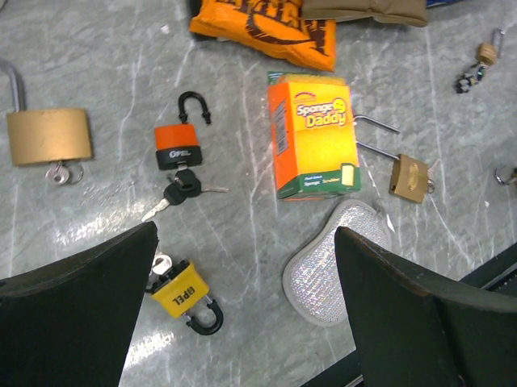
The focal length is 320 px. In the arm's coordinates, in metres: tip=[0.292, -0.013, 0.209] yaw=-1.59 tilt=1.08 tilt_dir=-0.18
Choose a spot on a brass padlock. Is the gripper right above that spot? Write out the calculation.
Brass padlock: pixel (52, 136)
Spot straight below the gripper: (201, 242)
Offset right in the image ≈ -0.146 m
Offset up in the image ≈ 0.096 m
Image right, in the arm's axes = (cos(yaw), sin(yaw)) = (cos(-1.59), sin(-1.59)) = (-0.019, -1.000)
Image up, in the arm's axes = (-sin(yaw), cos(yaw)) = (1.000, -0.019)
Move = offset right * image right + offset up * image up = -0.146 * (-0.019, -1.000) + 0.096 * (1.000, -0.019) = (0.099, 0.144) m
New position = tip + move = (0.292, -0.013) + (0.099, 0.144) = (0.391, 0.131) m
Length of the move = sqrt(0.099^2 + 0.144^2) = 0.175 m
Lined up (within 0.02 m)? 0.175 >= 0.02, so no
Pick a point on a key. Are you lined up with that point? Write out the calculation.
Key: pixel (173, 197)
Spot straight below the gripper: (201, 242)
Offset right in the image ≈ -0.032 m
Offset up in the image ≈ 0.046 m
Image right, in the arm's axes = (cos(yaw), sin(yaw)) = (cos(-1.59), sin(-1.59)) = (-0.019, -1.000)
Image up, in the arm's axes = (-sin(yaw), cos(yaw)) = (1.000, -0.019)
Move = offset right * image right + offset up * image up = -0.032 * (-0.019, -1.000) + 0.046 * (1.000, -0.019) = (0.047, 0.031) m
New position = tip + move = (0.292, -0.013) + (0.047, 0.031) = (0.339, 0.018) m
Length of the move = sqrt(0.047^2 + 0.031^2) = 0.056 m
Lined up (within 0.02 m)? 0.056 >= 0.02, so no
